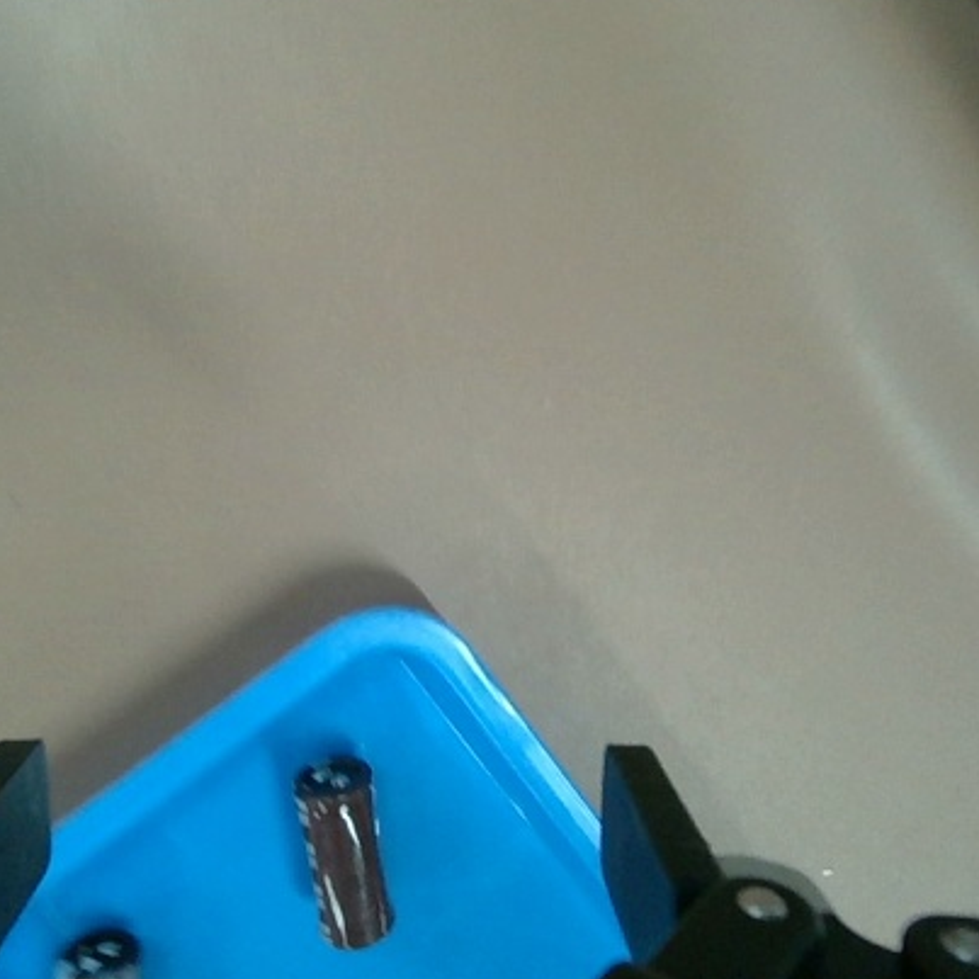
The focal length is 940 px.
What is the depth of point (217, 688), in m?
0.346
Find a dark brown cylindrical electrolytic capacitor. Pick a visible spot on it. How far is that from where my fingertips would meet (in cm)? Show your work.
Where the fingertips would meet: pixel (325, 796), depth: about 16.4 cm
Dark brown cylindrical electrolytic capacitor: pixel (336, 800), depth: about 32.1 cm
Ahead = object depth - fingertip depth = 32.1 - 16.4 = 15.7 cm
Right of the fingertips: about -0.6 cm
Down from the fingertips: about 6.1 cm
Distance = sqrt(ahead^2 + right^2 + down^2) = sqrt(15.7^2 + (-0.6)^2 + 6.1^2) = 16.9 cm
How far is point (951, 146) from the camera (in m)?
0.356
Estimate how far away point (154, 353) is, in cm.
32.8
